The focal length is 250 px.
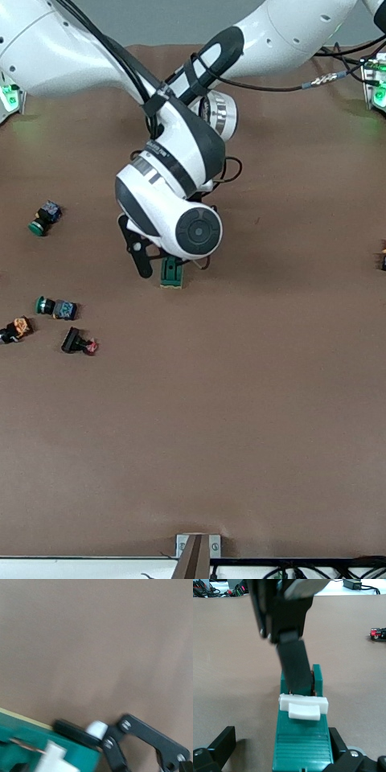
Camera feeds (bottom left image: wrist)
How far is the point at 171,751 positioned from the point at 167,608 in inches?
5.43

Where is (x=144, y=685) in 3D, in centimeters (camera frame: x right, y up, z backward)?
(4.7, -1.0, -24.5)

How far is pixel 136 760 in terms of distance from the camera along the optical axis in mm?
251

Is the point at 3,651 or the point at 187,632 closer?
the point at 3,651

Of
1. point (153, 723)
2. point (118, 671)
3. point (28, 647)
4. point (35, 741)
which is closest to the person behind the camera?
point (35, 741)

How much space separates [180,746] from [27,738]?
0.11 meters

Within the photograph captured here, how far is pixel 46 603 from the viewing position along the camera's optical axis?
20.0cm

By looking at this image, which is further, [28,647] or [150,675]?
[150,675]

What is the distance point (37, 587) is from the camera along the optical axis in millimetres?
196

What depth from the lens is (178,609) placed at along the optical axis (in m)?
0.25

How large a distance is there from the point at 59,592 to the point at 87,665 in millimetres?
63

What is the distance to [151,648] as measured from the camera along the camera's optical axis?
24.4cm

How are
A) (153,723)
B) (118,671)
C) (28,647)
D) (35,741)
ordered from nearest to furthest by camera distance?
(35,741) < (28,647) < (118,671) < (153,723)

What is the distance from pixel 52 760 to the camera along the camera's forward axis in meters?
0.18

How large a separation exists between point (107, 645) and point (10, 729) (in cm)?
10.8

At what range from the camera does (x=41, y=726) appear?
19.5 cm

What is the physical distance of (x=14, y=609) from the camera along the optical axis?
0.19 metres

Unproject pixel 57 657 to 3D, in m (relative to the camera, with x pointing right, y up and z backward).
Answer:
(-0.031, 0.015, -0.208)

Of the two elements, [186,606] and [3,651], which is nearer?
[3,651]

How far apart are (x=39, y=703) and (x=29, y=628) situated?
5.8cm

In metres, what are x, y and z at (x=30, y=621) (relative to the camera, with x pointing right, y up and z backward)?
(-0.049, 0.041, -0.197)

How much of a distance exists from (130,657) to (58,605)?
8.0 cm

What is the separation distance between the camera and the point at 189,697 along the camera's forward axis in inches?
10.67
